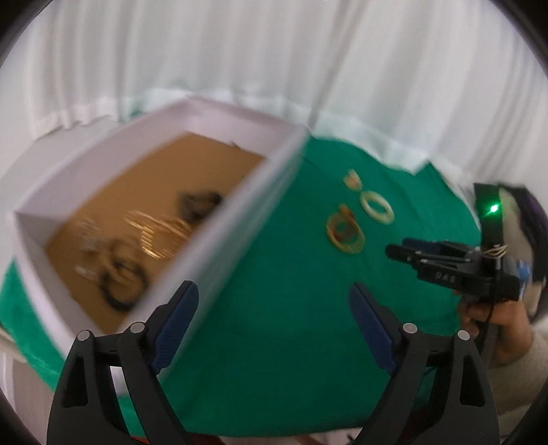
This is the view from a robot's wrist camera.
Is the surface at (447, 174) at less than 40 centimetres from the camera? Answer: No.
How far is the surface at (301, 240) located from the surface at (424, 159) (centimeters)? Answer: Around 61.0 centimetres.
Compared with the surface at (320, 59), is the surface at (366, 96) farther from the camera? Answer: Yes.
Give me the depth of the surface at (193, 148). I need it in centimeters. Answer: Around 42.5 centimetres.
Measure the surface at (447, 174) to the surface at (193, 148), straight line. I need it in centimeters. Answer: Around 100.4 centimetres.
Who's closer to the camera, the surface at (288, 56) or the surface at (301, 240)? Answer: The surface at (301, 240).
